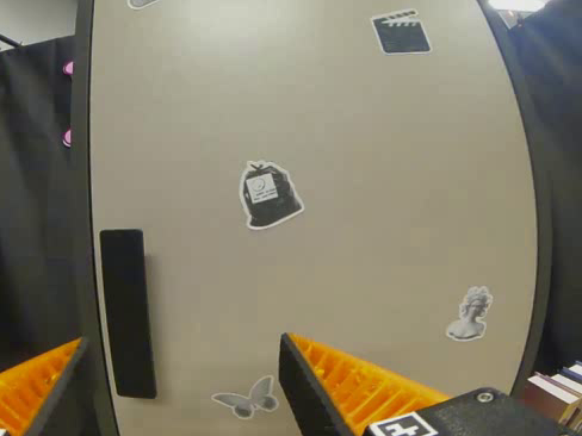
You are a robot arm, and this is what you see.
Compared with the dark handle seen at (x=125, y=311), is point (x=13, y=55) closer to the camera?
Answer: no
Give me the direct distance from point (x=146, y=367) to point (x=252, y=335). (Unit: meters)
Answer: ~0.08 m
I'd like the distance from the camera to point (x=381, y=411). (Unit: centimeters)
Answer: That's 10 cm.
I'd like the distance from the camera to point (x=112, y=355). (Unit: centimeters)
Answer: That's 23 cm.
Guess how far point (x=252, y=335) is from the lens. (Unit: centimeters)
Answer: The camera is 25 cm from point (x=252, y=335).
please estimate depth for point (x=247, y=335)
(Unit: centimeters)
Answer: Around 25 cm.
